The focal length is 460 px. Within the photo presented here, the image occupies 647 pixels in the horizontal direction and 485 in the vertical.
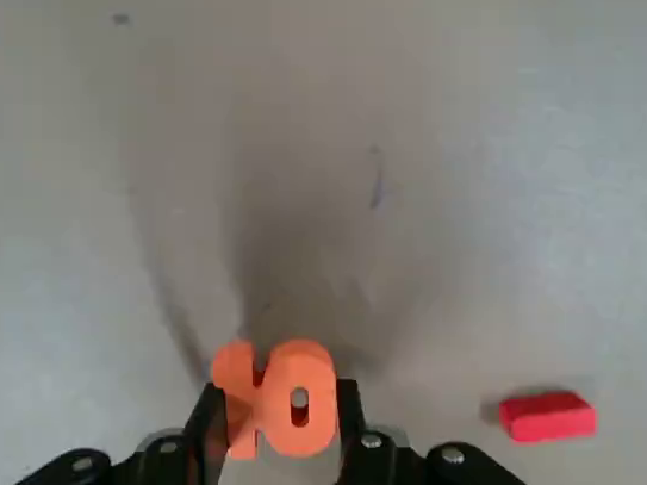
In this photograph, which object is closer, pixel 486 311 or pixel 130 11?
pixel 130 11

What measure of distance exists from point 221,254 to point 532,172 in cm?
11.5

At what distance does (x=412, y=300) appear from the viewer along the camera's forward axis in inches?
6.79

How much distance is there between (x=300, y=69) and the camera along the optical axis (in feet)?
0.502

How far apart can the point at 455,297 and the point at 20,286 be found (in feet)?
0.517

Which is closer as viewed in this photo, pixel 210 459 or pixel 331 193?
pixel 210 459

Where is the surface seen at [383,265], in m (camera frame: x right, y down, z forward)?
(0.022, 0.008, 0.169)

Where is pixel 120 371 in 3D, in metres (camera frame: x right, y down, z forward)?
(-0.075, 0.048, 0.169)

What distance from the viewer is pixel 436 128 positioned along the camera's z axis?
0.526 feet

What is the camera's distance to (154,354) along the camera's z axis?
0.169 metres

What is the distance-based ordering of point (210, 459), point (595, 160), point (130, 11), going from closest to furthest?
point (210, 459), point (130, 11), point (595, 160)

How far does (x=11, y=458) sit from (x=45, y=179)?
10.9cm

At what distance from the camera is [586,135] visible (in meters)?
0.165

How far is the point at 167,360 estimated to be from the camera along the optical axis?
0.170 meters

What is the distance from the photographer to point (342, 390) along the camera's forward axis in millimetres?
137

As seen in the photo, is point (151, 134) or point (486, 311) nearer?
point (151, 134)

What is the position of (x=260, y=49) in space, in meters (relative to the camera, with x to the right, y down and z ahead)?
(-0.021, -0.064, 0.151)

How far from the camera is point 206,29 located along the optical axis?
0.148 m

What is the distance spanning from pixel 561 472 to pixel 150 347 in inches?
6.82

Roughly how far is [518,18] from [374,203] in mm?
78

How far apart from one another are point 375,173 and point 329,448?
0.357 feet

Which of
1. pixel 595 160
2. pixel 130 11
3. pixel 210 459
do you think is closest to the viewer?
pixel 210 459

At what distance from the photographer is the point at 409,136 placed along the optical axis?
0.526 feet
